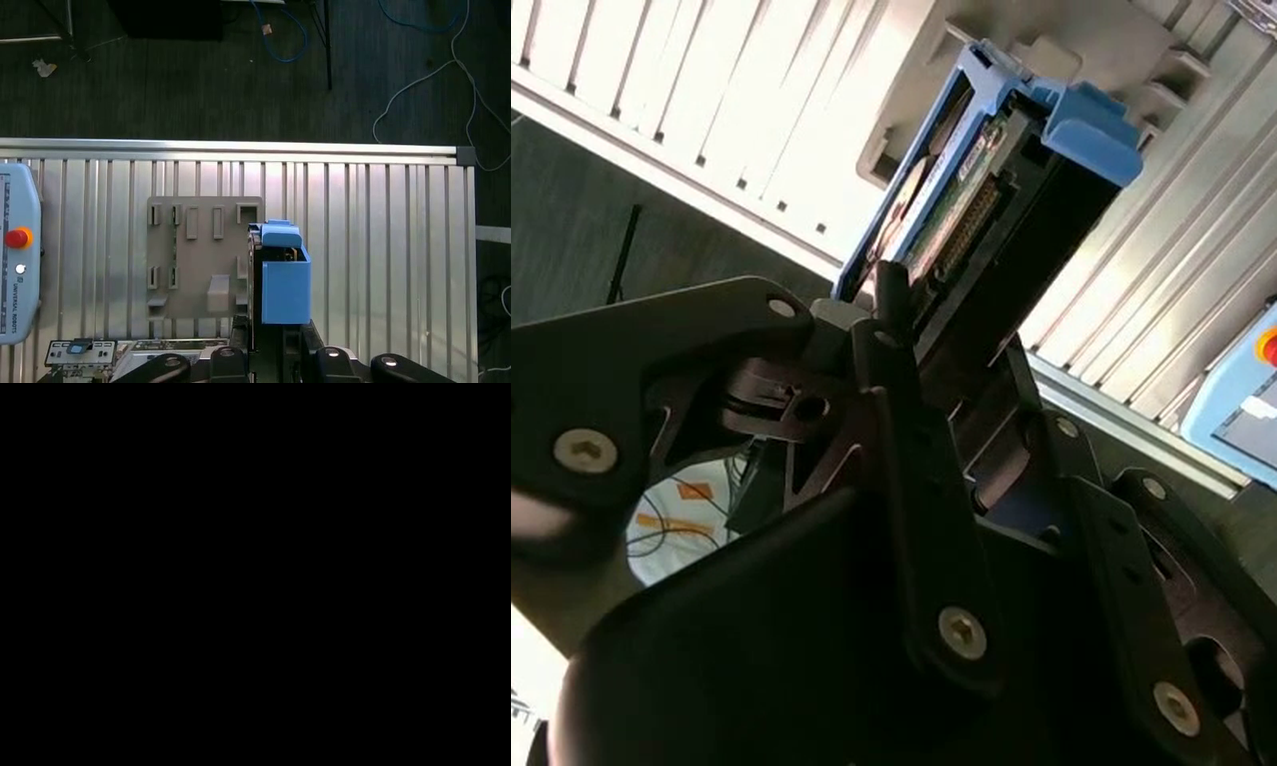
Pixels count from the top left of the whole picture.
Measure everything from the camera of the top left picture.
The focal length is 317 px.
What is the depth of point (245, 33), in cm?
143.6
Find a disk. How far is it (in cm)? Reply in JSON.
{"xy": [286, 283], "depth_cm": 12.2}
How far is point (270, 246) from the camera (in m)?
0.130
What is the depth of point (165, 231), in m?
0.561
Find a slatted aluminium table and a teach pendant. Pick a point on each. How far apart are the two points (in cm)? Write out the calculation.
Slatted aluminium table: at (382, 239), depth ≈ 59.7 cm
Teach pendant: at (17, 254), depth ≈ 50.9 cm
Offset in the image plane ≈ 63.0 cm
Depth offset = 59.7 - 50.9 = 8.8 cm
Total distance = sqrt(offset in the image plane^2 + depth offset^2) = sqrt(63.0^2 + 8.8^2) = 63.6 cm
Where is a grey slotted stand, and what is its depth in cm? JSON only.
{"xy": [200, 254], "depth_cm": 56.4}
